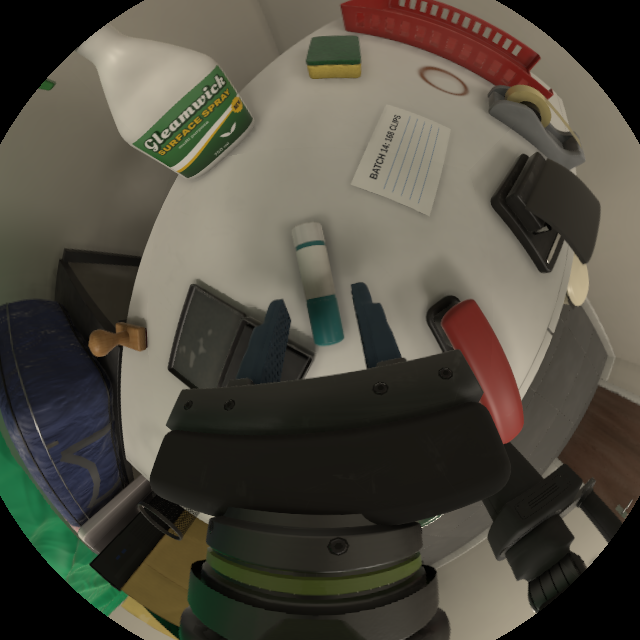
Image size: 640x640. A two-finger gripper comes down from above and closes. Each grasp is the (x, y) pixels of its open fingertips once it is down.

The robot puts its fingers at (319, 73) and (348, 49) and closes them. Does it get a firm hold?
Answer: No

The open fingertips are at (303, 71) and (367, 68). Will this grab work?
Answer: Yes

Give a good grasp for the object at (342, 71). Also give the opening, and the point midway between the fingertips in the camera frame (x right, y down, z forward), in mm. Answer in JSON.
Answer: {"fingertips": [[303, 62], [368, 60]], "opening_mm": 86, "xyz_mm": [20, -342, 139]}

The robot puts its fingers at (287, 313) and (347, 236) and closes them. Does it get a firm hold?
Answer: Yes

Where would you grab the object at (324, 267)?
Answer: [[292, 289], [347, 278]]

